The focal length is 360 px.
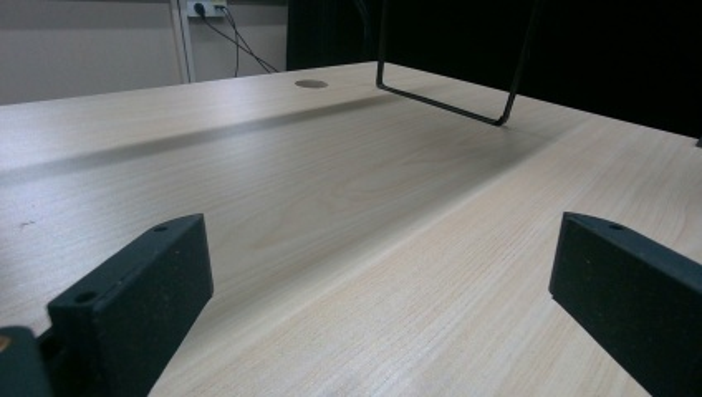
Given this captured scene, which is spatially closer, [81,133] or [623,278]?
[623,278]

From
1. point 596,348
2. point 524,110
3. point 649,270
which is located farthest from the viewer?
point 524,110

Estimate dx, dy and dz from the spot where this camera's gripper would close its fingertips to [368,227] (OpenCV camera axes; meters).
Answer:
(0.002, 0.011, 0.122)

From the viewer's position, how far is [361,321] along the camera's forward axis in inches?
6.62

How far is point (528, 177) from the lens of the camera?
32.6 centimetres

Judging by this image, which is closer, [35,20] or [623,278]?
[623,278]

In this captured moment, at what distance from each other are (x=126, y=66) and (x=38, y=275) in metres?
1.511

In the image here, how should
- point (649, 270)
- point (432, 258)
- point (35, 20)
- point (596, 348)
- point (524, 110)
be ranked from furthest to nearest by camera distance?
1. point (35, 20)
2. point (524, 110)
3. point (432, 258)
4. point (596, 348)
5. point (649, 270)

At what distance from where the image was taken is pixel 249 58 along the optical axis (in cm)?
171.3

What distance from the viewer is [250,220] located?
23.1cm

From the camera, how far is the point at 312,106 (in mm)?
454

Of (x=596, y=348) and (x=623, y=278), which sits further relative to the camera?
(x=596, y=348)

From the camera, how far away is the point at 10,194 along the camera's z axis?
23.5 centimetres

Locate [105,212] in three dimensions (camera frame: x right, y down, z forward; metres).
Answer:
(-0.156, 0.009, 0.226)

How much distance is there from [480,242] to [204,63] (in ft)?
5.447

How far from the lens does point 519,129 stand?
1.457 feet

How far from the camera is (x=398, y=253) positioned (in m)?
0.214

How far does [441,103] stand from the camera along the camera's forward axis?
50.6 centimetres

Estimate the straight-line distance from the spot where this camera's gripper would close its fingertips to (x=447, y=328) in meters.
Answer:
0.085

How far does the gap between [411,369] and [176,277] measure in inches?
4.38

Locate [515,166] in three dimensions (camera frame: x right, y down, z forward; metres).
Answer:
(0.158, -0.032, 0.346)

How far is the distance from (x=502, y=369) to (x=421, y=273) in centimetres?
6.3

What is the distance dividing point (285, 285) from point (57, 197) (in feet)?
0.577

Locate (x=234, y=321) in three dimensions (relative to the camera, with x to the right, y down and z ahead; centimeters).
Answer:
(-5.3, 5.5, 16.2)

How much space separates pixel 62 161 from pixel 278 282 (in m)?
0.224

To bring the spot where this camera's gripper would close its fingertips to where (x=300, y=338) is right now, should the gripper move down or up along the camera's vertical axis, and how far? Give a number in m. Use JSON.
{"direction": "down", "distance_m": 0.054}

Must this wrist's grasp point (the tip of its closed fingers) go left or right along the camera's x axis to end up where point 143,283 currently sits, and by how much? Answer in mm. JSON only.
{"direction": "left", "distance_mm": 46}
